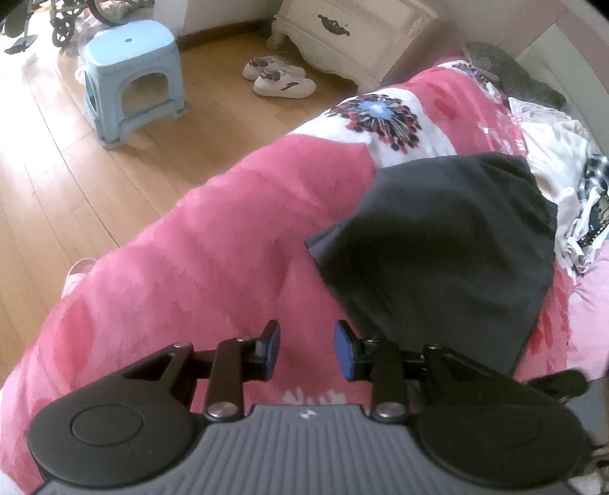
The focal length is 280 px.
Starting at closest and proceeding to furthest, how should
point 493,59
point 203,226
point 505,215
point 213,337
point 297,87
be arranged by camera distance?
point 213,337 → point 203,226 → point 505,215 → point 493,59 → point 297,87

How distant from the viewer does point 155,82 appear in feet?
2.204

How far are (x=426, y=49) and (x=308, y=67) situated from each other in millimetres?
509

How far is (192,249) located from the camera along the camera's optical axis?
0.582 ft

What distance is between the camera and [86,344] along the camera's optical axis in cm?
13.2

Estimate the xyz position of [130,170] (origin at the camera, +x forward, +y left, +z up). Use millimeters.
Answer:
(662, 494, 255)

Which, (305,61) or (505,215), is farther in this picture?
(305,61)

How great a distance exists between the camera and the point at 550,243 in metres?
0.349

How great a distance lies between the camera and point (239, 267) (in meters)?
0.181

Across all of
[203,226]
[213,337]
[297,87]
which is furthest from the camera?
[297,87]

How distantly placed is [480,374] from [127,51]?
87.3 centimetres

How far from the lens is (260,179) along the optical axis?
0.713 feet

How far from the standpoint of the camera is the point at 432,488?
36mm

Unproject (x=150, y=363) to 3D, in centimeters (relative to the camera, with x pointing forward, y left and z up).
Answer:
(7.9, 5.1, -3.3)

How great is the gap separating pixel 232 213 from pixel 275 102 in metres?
0.900

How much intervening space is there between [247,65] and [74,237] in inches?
32.81

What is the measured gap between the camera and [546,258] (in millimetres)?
332

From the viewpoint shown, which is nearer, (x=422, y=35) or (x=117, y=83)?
(x=117, y=83)

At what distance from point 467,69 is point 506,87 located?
199 millimetres

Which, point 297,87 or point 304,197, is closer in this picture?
point 304,197

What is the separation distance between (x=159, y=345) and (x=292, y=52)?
1312 millimetres

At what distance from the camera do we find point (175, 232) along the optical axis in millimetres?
182

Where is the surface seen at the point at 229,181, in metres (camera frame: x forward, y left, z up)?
(0.217, 0.062, 0.064)
